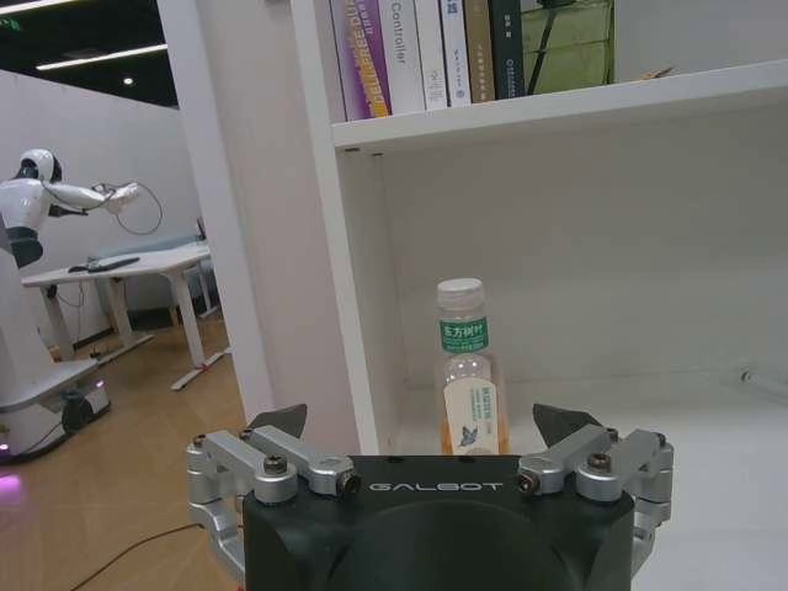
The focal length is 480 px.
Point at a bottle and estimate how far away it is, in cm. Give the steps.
Pixel: (472, 399)
Opposite edges: (436, 369), (499, 365)
Span in pixels = sqrt((499 - 436)^2 + (369 - 365)^2) = 63 px
Physical span: about 5.4 cm
Distance = focal length * physical span / span in pixels = 480 * 5.4 / 63 = 41.1 cm
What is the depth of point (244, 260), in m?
0.68
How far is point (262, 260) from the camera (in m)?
0.68
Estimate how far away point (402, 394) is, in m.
0.63
